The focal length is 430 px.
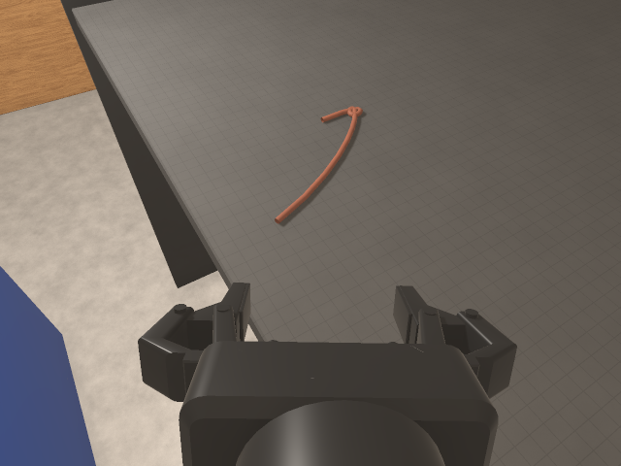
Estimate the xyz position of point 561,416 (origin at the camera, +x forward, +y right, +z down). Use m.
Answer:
(0.302, 0.176, 0.128)

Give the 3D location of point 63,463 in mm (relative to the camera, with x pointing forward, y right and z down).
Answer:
(854, -488, 455)

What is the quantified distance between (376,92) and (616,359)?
0.40m

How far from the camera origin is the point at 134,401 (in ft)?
3.73

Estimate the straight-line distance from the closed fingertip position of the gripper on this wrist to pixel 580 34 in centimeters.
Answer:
74.2

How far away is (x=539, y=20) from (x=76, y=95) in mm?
2051

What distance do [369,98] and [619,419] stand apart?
424 millimetres

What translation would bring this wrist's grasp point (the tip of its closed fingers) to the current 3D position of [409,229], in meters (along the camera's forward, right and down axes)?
(0.232, 0.090, -0.031)

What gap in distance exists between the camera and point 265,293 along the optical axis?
1.199ft

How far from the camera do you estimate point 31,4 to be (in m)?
1.76

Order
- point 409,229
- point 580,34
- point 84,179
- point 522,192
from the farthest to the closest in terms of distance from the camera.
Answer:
point 84,179 → point 580,34 → point 522,192 → point 409,229

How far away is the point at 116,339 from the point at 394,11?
111.1 centimetres

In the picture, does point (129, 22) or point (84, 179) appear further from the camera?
point (84, 179)

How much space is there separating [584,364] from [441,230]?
0.514ft

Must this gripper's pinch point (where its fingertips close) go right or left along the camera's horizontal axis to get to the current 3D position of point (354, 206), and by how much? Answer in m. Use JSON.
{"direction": "right", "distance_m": 0.039}

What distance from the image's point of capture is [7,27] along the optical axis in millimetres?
1765

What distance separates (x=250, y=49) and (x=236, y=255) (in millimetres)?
389

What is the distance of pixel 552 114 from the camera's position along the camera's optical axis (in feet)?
1.78

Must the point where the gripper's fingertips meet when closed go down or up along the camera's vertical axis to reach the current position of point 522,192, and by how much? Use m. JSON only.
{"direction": "up", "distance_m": 0.070}

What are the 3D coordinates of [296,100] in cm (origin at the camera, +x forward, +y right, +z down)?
(55.6, -1.8, -17.0)

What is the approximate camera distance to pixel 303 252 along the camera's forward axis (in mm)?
394

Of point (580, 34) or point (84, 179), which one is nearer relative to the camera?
point (580, 34)

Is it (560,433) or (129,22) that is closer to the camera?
(560,433)

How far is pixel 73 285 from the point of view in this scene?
4.496 ft

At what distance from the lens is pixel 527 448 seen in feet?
0.95

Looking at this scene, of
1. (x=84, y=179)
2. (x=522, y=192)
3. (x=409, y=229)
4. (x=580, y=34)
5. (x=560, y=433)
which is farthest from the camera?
(x=84, y=179)

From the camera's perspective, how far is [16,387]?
795mm
